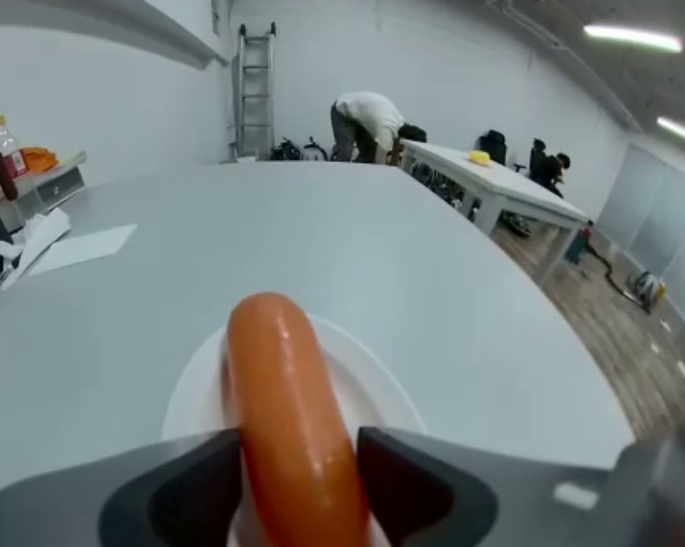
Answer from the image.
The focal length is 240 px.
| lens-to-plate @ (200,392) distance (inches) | 3.9 |
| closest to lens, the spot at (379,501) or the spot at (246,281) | spot at (379,501) |
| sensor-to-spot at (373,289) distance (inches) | 8.2 |
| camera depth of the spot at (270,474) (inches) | 2.4 |
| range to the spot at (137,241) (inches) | 8.8 |
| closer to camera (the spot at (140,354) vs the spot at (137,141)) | spot at (140,354) |
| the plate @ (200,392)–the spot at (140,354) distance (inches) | 2.6 |
